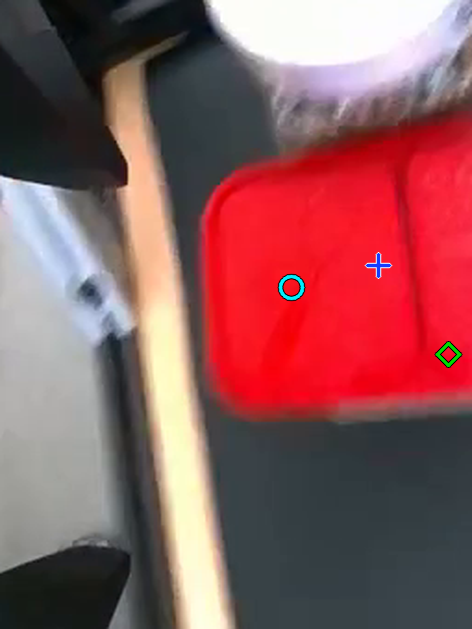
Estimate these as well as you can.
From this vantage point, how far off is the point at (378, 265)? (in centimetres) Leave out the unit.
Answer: 10.9
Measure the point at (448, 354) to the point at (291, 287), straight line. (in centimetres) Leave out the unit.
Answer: 3.0
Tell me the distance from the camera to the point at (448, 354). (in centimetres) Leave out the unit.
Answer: 10.2
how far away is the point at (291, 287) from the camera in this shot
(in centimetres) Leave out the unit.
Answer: 11.4
